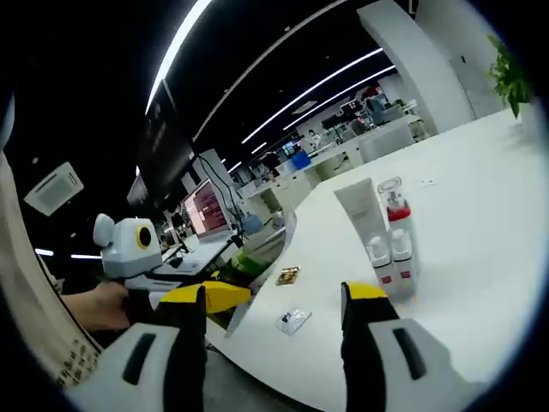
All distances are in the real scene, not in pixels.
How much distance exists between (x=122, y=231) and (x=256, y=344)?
316 mm

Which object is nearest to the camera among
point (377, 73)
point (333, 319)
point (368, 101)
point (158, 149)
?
point (333, 319)

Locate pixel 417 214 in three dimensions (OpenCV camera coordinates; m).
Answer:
(0.359, 0.022, 0.343)

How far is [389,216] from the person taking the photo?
0.218 meters

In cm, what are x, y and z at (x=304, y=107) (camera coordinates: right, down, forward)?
(98.5, -301.5, 492.8)

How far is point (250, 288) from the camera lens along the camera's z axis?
0.155 m

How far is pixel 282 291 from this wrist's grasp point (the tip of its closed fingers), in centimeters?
33.1

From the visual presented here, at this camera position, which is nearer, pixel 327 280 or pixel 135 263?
pixel 135 263

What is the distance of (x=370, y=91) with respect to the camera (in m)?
4.111

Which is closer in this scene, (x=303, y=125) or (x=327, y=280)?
(x=327, y=280)

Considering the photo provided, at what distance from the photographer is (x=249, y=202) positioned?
3991 mm

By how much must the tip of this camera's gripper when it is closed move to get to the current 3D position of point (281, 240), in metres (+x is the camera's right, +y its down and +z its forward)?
(-0.004, -0.028, 0.012)

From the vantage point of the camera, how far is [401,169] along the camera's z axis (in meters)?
0.626

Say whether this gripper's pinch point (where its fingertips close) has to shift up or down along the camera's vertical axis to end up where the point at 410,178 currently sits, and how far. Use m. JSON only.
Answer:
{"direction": "up", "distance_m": 0.151}

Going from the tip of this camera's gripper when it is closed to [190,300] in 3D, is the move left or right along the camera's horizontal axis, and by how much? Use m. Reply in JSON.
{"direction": "left", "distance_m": 0.057}

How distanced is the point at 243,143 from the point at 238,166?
0.734m

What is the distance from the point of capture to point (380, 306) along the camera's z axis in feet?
0.238

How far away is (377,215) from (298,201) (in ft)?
9.607

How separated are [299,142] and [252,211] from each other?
275.4cm

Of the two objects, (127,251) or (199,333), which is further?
(127,251)

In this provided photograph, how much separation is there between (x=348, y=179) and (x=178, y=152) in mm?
856

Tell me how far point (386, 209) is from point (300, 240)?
430 mm

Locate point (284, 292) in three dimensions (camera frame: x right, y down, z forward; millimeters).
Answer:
(28, 214, 408)

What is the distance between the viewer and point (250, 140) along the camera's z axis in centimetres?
543.4

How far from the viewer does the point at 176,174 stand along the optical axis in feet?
1.994

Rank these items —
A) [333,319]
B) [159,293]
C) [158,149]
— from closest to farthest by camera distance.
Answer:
[159,293]
[333,319]
[158,149]

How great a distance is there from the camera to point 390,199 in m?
0.213
